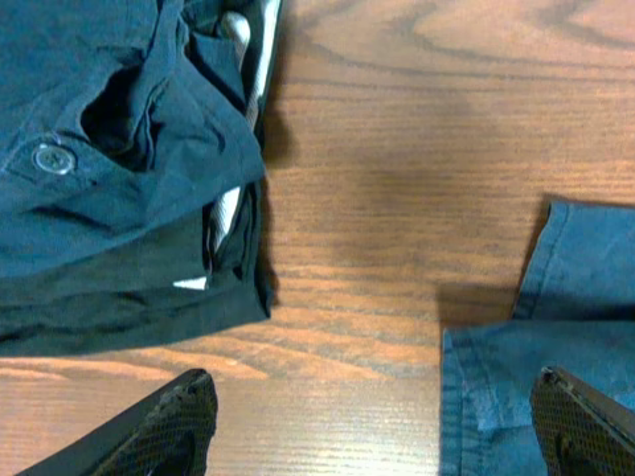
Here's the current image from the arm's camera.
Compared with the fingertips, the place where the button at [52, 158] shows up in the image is higher.
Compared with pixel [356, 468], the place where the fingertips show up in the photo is higher.
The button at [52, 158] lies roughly 20.6 centimetres from the fingertips.
